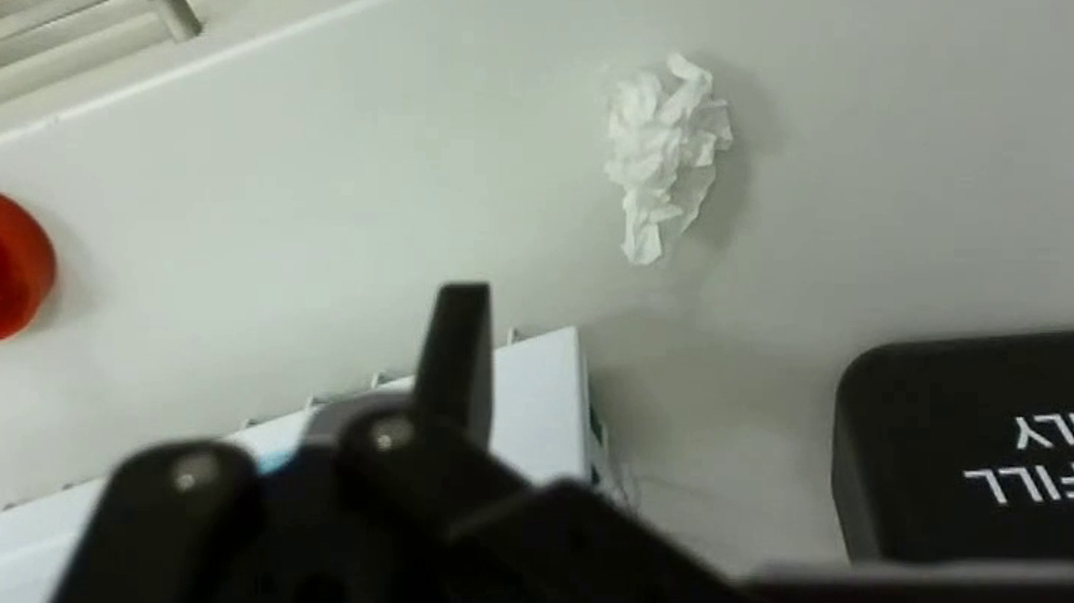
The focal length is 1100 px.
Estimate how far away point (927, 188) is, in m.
0.483
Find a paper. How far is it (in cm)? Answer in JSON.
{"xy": [666, 114], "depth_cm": 44.0}
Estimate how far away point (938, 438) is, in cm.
43.8
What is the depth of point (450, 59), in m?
0.442
